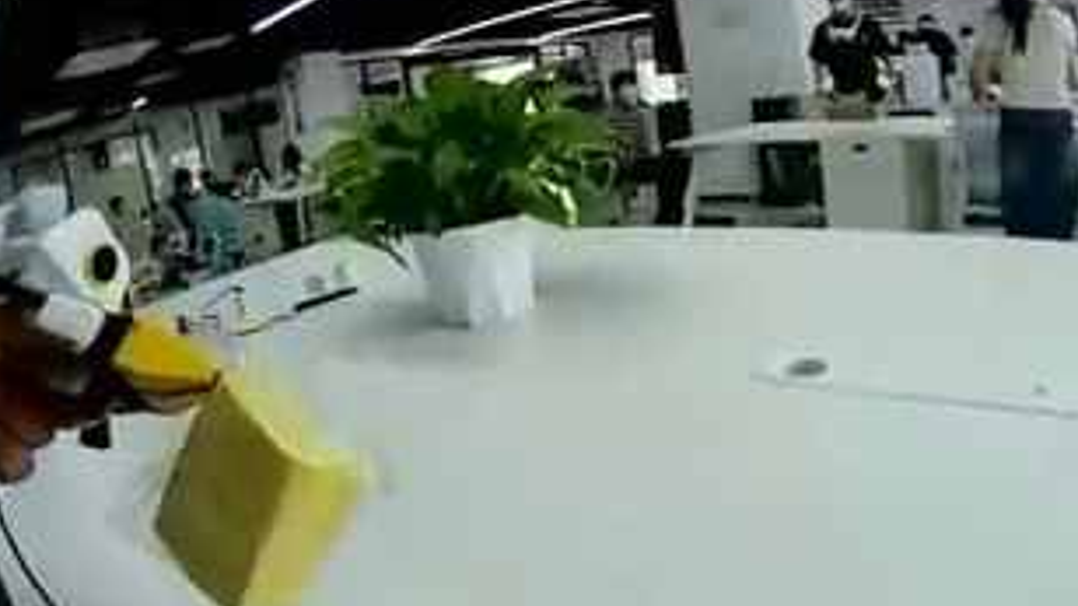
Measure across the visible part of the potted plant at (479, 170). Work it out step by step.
Real size ≈ 29.4 cm
Edge pixels: (400, 260), (556, 85)
Apparent size = sqrt((556 - 400)^2 + (260 - 85)^2) = 234 px
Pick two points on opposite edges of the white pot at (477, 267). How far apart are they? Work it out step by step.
Real size ≈ 13.6 cm
Edge pixels: (428, 287), (534, 264)
Apparent size = sqrt((534 - 428)^2 + (287 - 264)^2) = 108 px
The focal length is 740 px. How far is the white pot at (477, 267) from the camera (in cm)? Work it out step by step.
Depth = focal length * real size / apparent size = 740 * 13.6 / 108 = 93.2 cm
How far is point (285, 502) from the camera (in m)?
0.25
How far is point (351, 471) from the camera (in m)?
0.27
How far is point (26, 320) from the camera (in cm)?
28.9
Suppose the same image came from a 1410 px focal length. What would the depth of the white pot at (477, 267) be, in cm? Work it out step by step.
Depth = focal length * real size / apparent size = 1410 * 13.6 / 108 = 177.6 cm
